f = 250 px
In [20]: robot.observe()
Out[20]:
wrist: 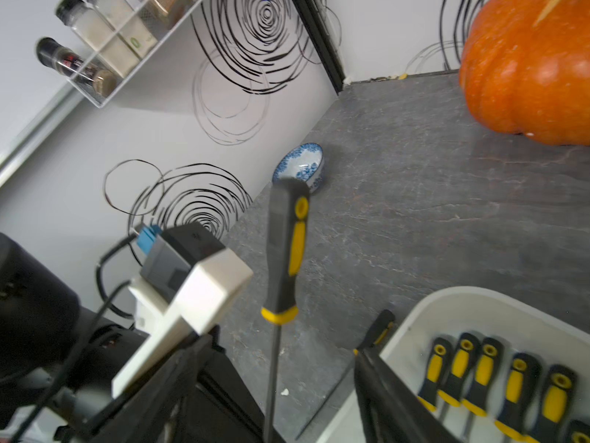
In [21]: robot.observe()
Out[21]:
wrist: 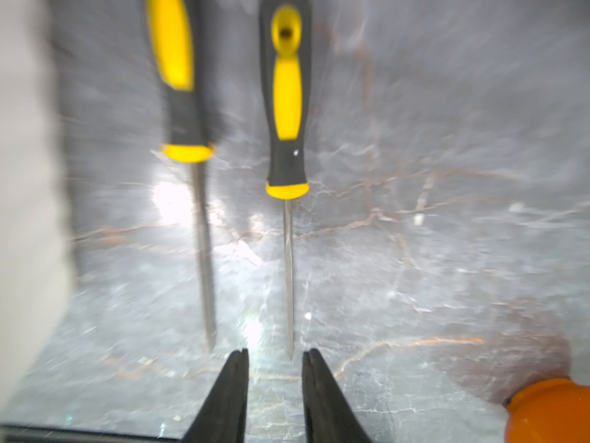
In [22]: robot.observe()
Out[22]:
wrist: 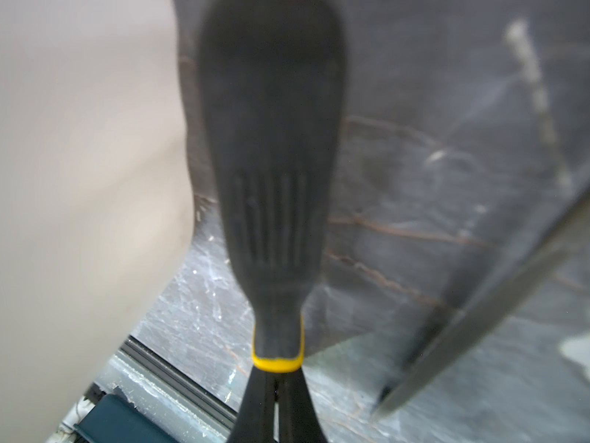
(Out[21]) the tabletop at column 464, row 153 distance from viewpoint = 4.5 inches
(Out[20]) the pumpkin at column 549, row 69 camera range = 9.7 inches
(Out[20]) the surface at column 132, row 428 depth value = 2.2 inches
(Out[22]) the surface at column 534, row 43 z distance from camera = 1.3 inches
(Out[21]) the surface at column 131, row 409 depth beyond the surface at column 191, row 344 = 1.0 inches
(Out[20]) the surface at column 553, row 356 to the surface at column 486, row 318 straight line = 1.7 inches
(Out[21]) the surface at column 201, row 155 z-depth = 3.4 inches
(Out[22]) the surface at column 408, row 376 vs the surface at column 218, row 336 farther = the surface at column 218, row 336
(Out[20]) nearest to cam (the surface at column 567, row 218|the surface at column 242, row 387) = the surface at column 242, row 387
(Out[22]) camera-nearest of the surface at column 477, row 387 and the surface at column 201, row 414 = the surface at column 477, row 387
